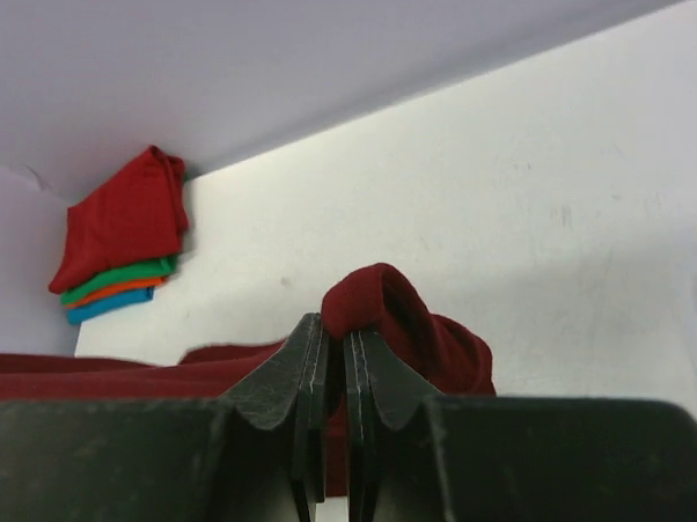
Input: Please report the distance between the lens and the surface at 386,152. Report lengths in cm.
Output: 68.3
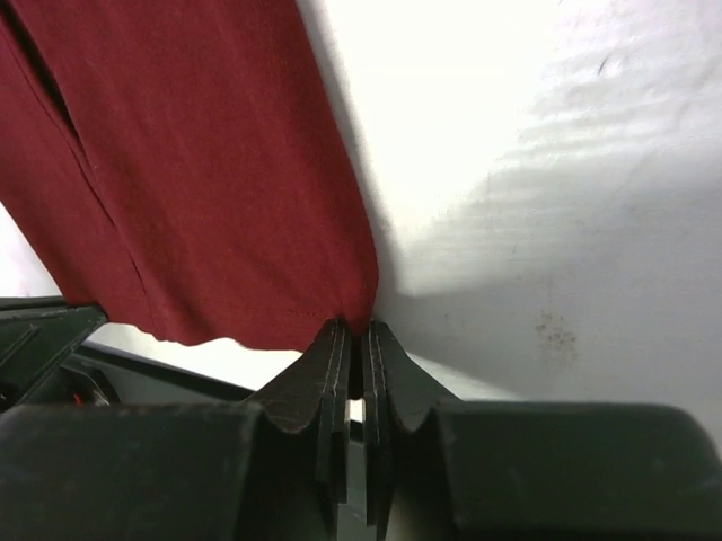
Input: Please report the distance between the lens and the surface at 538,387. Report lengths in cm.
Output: 12.4
